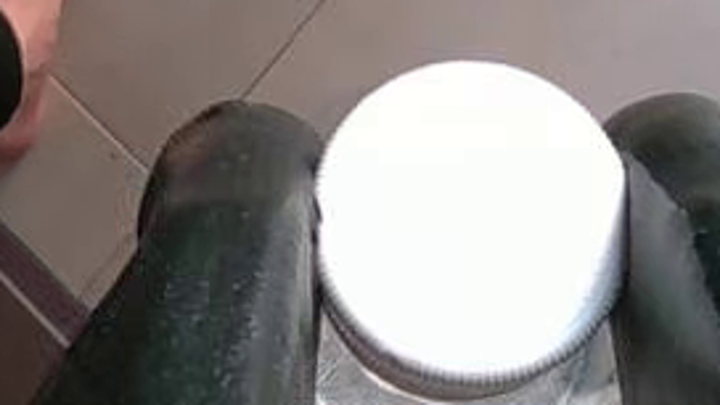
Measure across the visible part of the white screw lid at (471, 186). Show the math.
Physical size ≈ 2.8 cm
Endpoints: (471, 62), (471, 393)
Size in pixels = 393 - 62 = 331 px
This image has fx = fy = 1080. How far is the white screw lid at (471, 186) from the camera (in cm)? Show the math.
Distance = focal length * physical size / size in pixels = 1080 * 2.8 / 331 = 9.1 cm
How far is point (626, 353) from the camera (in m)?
0.088
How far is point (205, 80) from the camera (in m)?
0.708
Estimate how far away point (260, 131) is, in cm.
8.9
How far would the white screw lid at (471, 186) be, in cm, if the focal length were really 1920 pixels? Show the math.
Distance = focal length * physical size / size in pixels = 1920 * 2.8 / 331 = 16.2 cm
